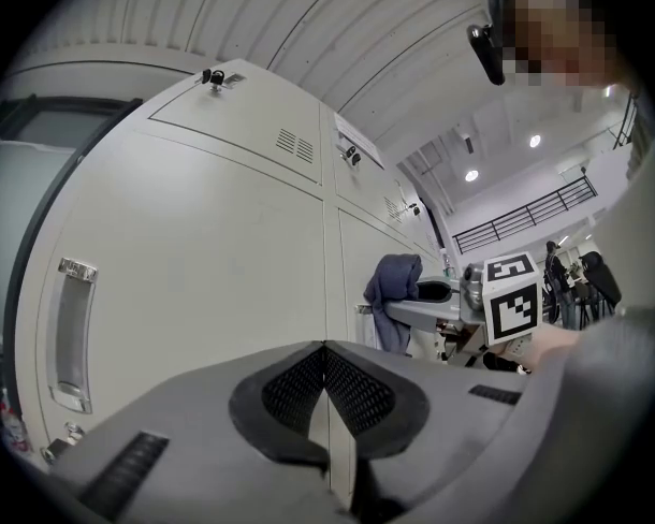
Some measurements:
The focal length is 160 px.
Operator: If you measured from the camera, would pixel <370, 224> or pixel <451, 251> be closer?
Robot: pixel <370, 224>
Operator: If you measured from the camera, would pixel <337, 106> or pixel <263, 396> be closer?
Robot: pixel <263, 396>
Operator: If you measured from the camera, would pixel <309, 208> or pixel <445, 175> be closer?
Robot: pixel <309, 208>
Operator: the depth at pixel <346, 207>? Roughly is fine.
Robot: approximately 263 millimetres
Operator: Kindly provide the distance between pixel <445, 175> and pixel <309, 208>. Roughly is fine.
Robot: approximately 5553 millimetres
